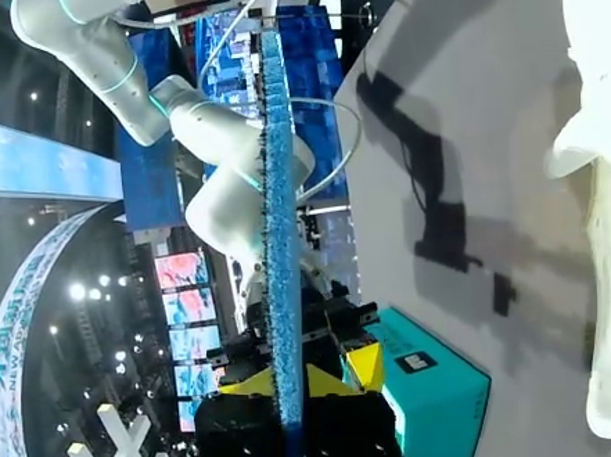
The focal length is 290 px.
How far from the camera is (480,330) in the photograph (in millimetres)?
335

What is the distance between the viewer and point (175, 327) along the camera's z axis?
6.286m

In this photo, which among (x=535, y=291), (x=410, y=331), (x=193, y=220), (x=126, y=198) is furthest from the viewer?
(x=126, y=198)

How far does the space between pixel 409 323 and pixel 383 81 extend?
0.489m

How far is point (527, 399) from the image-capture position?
22.6cm

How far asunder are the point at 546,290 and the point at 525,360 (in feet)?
0.305

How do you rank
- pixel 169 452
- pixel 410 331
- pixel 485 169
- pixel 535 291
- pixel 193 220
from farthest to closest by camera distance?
1. pixel 169 452
2. pixel 410 331
3. pixel 193 220
4. pixel 485 169
5. pixel 535 291

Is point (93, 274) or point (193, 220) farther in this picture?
point (93, 274)

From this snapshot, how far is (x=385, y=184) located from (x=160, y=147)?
216.5 centimetres

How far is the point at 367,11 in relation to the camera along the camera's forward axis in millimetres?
1845

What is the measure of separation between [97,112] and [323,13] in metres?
5.169

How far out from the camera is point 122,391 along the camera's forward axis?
4745 mm

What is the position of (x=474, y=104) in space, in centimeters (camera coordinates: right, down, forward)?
(20.4, -15.8, 29.4)

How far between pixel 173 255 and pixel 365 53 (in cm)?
662.9

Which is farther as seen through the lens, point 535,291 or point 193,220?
point 193,220

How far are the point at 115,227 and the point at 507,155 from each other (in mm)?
6888

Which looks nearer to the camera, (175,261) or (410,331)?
(410,331)

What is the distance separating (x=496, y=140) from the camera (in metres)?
0.271

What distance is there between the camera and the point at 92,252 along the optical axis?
4713 mm

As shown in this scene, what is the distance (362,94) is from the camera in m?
0.642

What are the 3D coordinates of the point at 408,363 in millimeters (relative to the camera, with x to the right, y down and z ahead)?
(158, 204, 396)

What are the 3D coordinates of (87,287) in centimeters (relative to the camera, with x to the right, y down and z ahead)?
(-425.1, 101.9, 448.7)

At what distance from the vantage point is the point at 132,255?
6.045 metres
